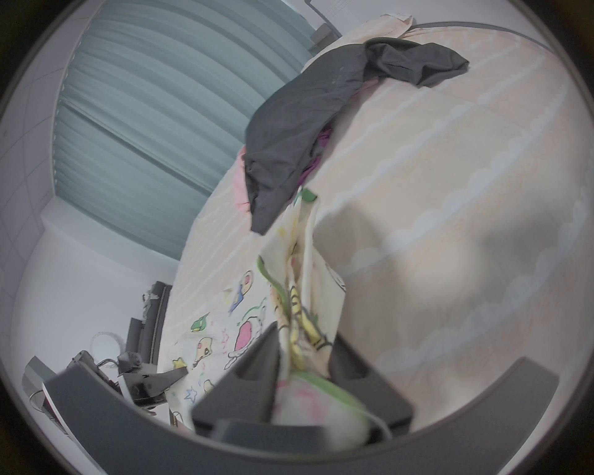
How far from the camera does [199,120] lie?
103.0cm

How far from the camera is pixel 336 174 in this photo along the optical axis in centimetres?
19.8

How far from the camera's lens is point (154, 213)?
62.16 inches

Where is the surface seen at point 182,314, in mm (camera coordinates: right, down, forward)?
(-430, 287, 488)

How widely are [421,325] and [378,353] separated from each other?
3.4 centimetres

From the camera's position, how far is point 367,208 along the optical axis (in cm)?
14.5

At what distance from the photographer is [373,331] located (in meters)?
0.097

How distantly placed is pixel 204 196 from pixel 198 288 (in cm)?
147.2

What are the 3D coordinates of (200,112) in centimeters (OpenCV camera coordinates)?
(-79.4, -103.4, 98.4)

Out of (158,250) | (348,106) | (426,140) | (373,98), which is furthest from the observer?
(158,250)

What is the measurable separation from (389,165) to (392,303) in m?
0.133

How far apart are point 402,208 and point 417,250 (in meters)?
0.039

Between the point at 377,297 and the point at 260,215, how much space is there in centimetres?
20.6

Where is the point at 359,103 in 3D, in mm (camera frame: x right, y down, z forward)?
(117, -250, 232)

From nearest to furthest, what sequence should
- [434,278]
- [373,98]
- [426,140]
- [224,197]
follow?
[434,278] < [426,140] < [373,98] < [224,197]

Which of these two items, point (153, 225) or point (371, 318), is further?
point (153, 225)

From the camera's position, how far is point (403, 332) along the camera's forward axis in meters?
0.083

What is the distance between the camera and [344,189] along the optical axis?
17.6 centimetres

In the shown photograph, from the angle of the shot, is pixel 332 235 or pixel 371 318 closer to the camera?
pixel 371 318

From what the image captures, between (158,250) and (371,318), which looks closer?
(371,318)

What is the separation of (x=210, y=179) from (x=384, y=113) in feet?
5.486

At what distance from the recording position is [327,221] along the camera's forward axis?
0.576ft

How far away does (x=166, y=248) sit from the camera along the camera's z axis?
2.039 m
